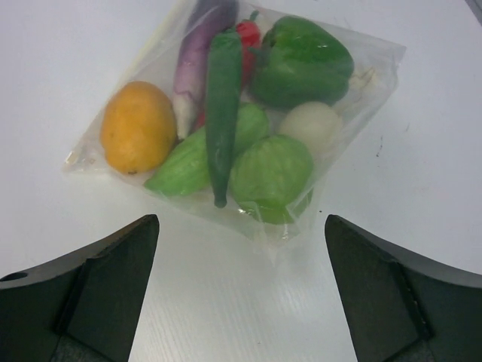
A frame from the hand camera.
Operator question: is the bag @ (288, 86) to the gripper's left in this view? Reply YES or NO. NO.
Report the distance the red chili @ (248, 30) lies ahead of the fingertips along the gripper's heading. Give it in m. Something like 0.208 m.
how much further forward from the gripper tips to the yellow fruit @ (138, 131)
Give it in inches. Close to 4.5 in.
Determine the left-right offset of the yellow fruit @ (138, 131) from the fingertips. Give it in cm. My estimate is 8.8 cm left.
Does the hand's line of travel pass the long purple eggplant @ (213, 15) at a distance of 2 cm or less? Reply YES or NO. NO.
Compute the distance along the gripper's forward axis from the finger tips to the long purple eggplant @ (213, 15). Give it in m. Looks like 0.239 m.
